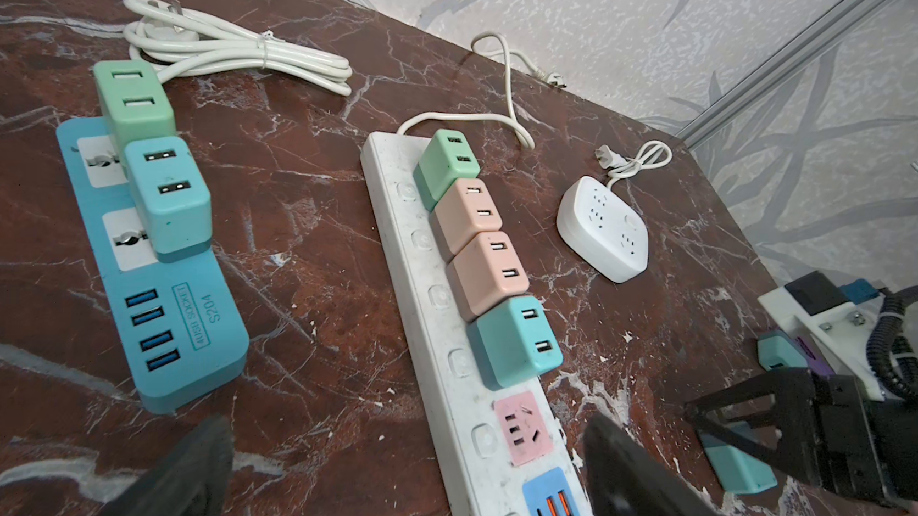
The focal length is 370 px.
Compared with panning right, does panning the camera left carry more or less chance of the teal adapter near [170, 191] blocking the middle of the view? more
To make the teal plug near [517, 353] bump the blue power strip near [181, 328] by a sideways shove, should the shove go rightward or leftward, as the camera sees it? leftward
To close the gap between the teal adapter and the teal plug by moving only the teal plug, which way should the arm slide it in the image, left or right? left
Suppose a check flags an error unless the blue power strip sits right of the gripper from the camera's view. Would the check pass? no
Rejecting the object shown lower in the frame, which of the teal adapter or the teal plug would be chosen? the teal adapter
